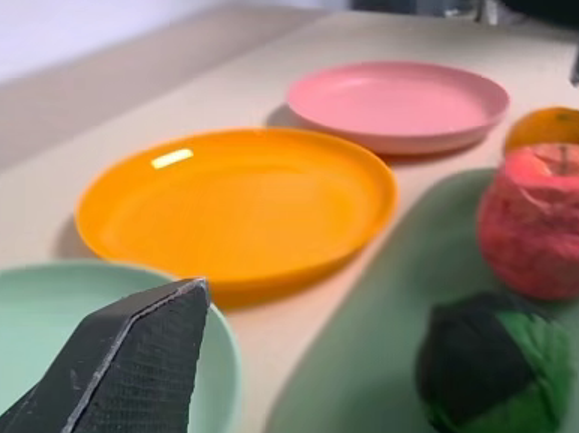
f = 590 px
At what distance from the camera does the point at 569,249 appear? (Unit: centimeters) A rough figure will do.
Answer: 25 centimeters
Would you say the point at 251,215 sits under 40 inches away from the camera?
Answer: Yes
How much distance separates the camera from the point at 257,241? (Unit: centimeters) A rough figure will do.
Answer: 35 centimeters
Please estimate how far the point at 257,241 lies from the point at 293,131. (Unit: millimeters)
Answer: 132 millimeters
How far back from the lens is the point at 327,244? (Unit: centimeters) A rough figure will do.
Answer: 34 centimeters
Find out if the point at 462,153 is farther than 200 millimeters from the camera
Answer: Yes
